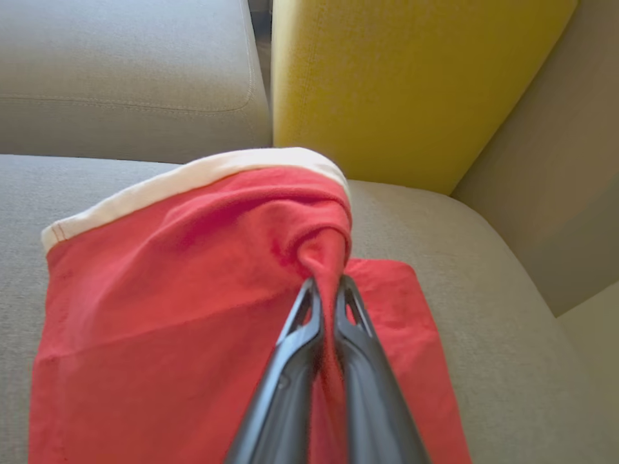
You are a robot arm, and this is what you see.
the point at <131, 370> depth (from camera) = 0.142 meters
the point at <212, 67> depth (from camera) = 0.556 meters
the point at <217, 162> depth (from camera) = 0.166 meters
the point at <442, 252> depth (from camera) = 0.348 meters
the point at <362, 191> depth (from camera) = 0.409 meters
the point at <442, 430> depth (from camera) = 0.199 meters
